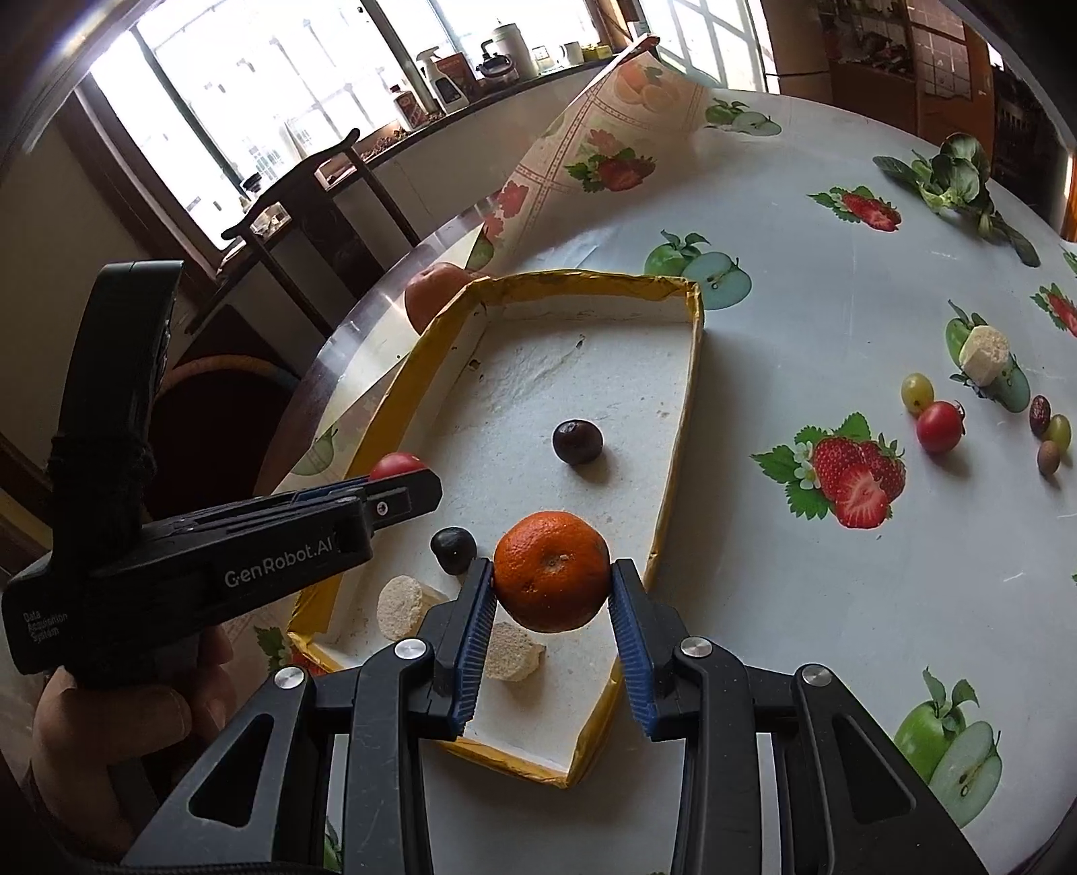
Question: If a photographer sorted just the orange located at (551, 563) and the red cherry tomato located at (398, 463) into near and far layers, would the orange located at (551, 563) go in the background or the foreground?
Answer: the foreground

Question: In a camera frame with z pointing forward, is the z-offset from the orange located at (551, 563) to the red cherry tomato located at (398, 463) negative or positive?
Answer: positive

